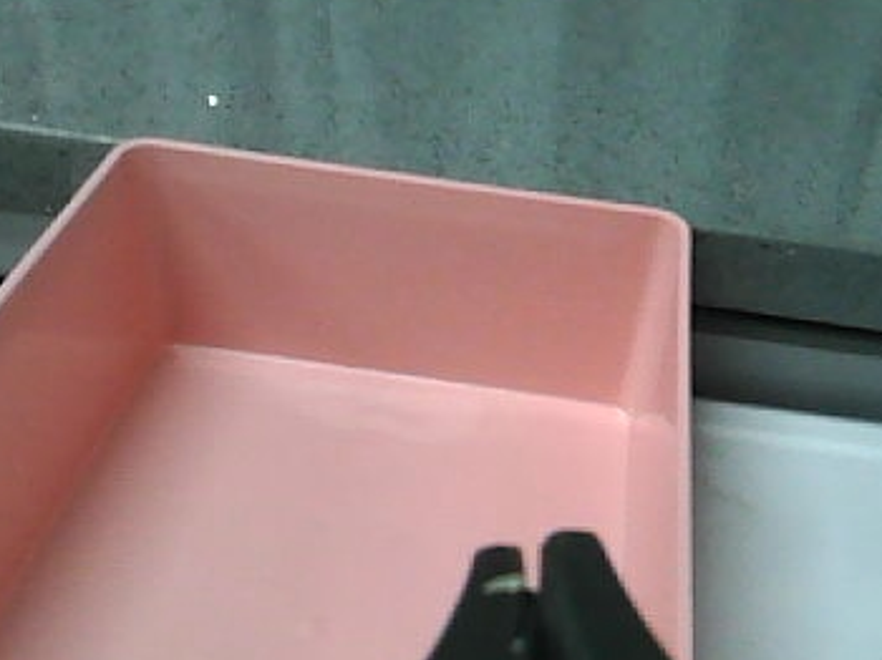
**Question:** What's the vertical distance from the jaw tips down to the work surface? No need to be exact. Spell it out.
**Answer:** Twenty-seven centimetres

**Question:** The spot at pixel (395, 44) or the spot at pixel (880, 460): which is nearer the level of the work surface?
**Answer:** The spot at pixel (880, 460)

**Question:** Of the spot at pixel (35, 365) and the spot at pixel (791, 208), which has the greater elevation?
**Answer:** The spot at pixel (791, 208)

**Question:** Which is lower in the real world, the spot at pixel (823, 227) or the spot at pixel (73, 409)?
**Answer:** The spot at pixel (73, 409)

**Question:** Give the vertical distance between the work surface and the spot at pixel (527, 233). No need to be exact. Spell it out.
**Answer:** Nine centimetres

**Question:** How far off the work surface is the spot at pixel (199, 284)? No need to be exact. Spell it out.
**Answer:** Four centimetres

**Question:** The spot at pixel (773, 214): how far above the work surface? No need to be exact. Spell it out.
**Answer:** Nine centimetres

